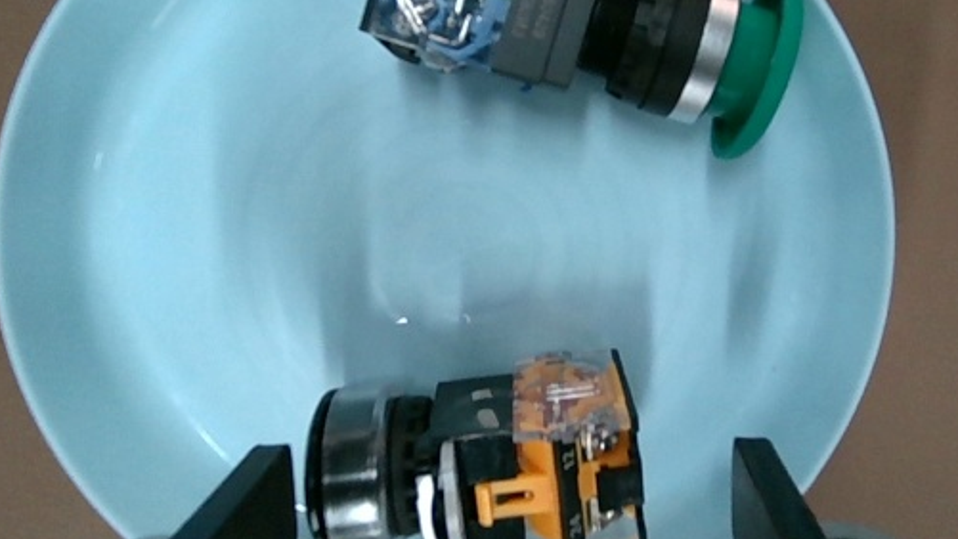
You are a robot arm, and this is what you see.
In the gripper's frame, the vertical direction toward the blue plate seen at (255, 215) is up.
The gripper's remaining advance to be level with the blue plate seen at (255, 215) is 0.6 cm.
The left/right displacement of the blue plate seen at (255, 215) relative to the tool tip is 5.9 cm left.
